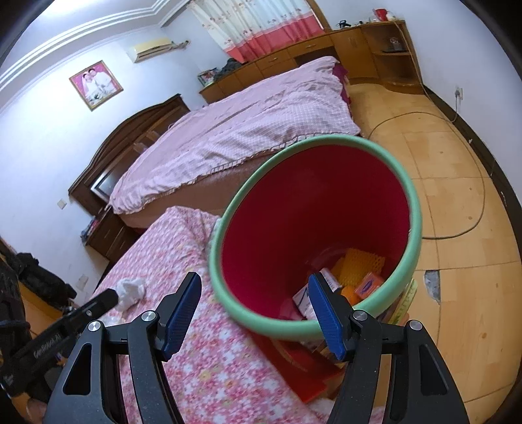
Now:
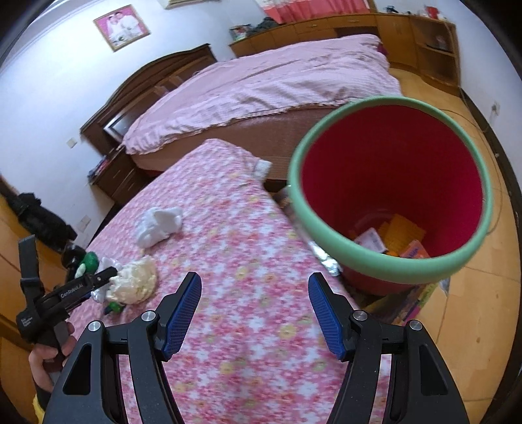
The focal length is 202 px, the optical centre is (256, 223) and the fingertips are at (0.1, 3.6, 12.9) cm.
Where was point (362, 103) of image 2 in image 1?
[290, 150]
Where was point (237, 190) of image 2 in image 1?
[179, 262]
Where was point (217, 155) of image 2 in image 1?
[172, 225]
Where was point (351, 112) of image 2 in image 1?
[281, 160]
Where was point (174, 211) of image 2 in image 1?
[138, 282]
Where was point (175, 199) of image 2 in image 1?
[142, 269]
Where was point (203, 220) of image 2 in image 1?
[158, 288]
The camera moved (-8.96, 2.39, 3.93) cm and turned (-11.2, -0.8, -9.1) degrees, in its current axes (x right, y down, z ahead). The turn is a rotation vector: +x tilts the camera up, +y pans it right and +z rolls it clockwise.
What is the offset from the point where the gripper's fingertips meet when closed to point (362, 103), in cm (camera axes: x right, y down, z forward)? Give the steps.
Same point in image 1: (290, 150)
Lens distortion: too large to triangulate
Depth by eye ≈ 21.6 cm
Right of the camera ≈ 14.7 cm
Down from the camera ≈ -16.6 cm
From the fingertips = (right, down, depth) - fingertips = (14.7, -16.6, 21.6) - (0.1, 3.6, 12.9) = (14.6, -20.2, 8.7) cm
Between the fingers? no
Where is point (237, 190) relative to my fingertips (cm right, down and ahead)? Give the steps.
Same point in image 1: (179, 262)
Lens distortion: too large to triangulate
Depth by eye ≈ 24.6 cm
Right of the camera = (x - centre x) * depth / focal length = (237 - 256) * 24.6 / 202 = -2.3 cm
Down from the camera = (y - centre y) * depth / focal length = (190 - 223) * 24.6 / 202 = -4.0 cm
From the fingertips = (right, down, depth) - fingertips = (-2.3, -4.0, 24.6) - (0.1, 3.6, 12.9) = (-2.4, -7.6, 11.7) cm
Between the fingers? no
